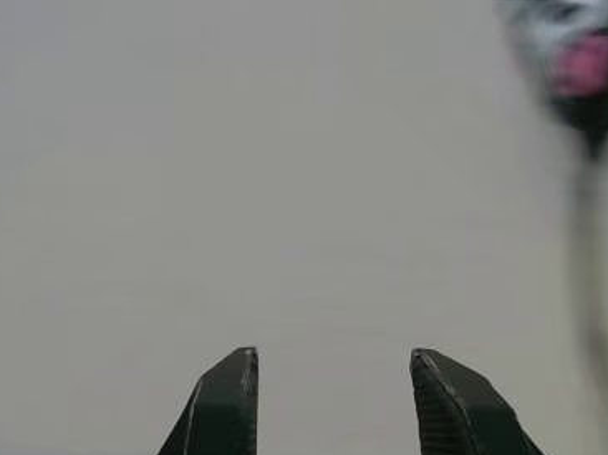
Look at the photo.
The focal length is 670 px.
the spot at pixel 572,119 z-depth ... 0.41 meters
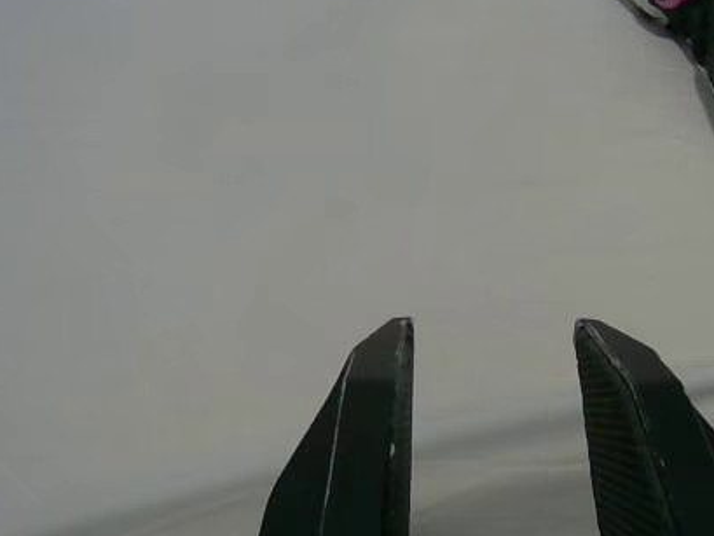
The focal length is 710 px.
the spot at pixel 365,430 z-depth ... 0.08 meters
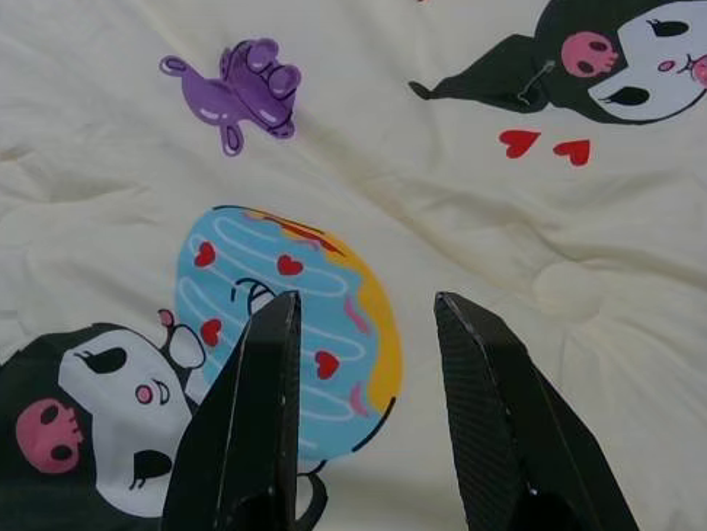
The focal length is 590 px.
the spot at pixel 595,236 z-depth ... 0.35 meters
